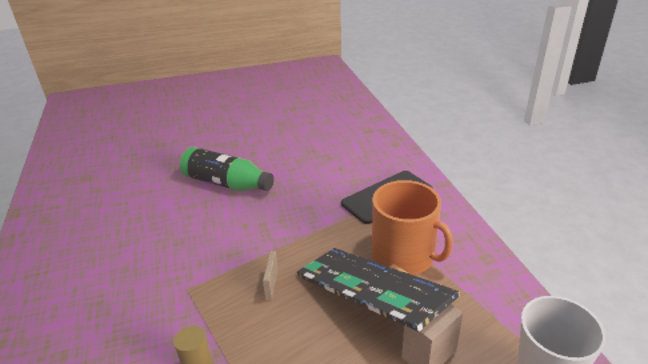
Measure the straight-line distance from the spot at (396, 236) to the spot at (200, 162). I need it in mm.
379
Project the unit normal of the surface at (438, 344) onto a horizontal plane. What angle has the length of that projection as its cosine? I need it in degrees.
1
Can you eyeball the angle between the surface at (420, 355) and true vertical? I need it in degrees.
0
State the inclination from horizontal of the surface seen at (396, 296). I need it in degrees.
20
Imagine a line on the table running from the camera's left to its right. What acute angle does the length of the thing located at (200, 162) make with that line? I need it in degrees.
26
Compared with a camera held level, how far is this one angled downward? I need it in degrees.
35
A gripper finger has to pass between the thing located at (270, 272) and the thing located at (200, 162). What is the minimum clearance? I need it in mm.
165
